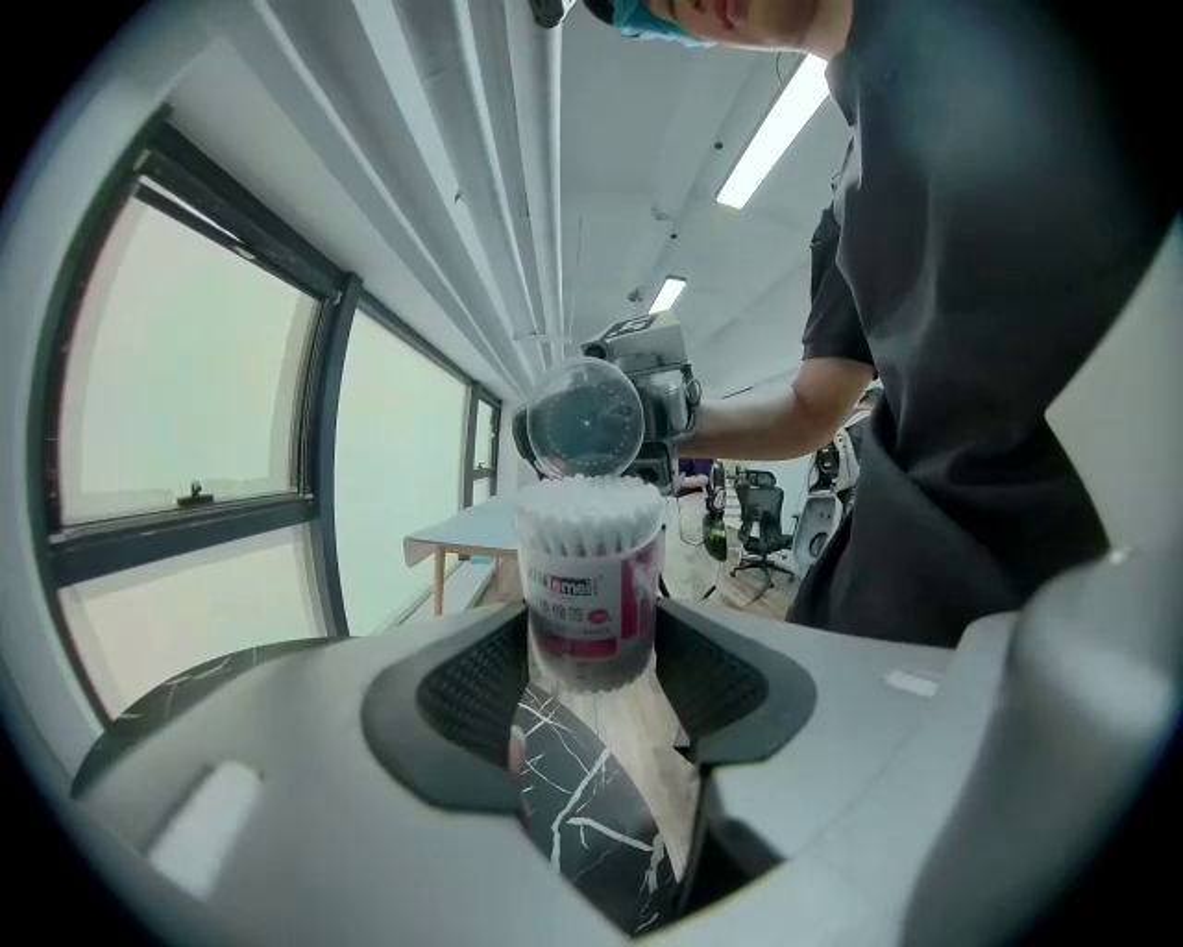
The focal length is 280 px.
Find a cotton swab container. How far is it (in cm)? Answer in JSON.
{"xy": [588, 533], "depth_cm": 8.2}
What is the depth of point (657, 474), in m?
0.215
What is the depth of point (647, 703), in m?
1.318
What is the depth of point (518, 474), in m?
3.472
